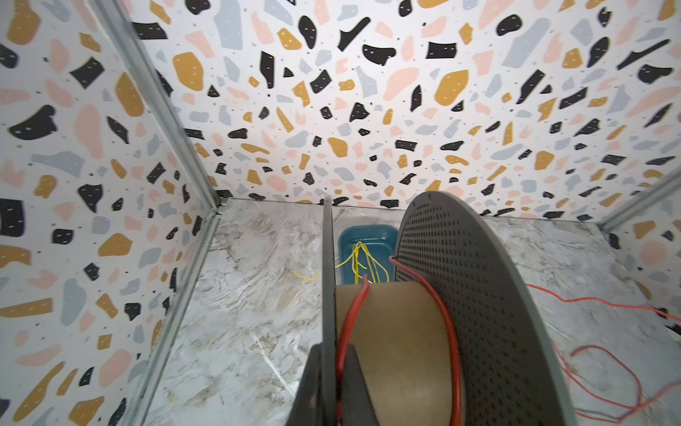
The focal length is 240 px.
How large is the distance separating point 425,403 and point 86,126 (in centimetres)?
54.4

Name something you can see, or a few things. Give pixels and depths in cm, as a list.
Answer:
- spool (398, 332): 12.2 cm

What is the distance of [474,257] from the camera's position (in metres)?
0.104

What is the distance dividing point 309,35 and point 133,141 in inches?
14.62

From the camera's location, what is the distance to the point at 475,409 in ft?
0.338

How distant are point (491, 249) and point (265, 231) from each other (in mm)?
606

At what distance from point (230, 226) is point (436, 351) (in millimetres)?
631

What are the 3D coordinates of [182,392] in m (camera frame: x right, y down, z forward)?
(-0.287, 0.290, 0.445)

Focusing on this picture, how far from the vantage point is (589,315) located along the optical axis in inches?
22.19

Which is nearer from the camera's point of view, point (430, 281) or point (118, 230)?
point (430, 281)

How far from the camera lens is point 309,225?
663 mm

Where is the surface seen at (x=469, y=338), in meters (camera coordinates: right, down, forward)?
(0.060, 0.047, 0.107)

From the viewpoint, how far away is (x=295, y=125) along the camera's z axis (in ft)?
1.741

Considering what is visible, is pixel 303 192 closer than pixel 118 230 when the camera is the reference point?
No

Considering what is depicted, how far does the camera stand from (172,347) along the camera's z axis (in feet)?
1.591

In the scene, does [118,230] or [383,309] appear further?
[118,230]

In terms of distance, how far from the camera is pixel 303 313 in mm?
533

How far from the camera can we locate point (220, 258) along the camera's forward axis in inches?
23.49
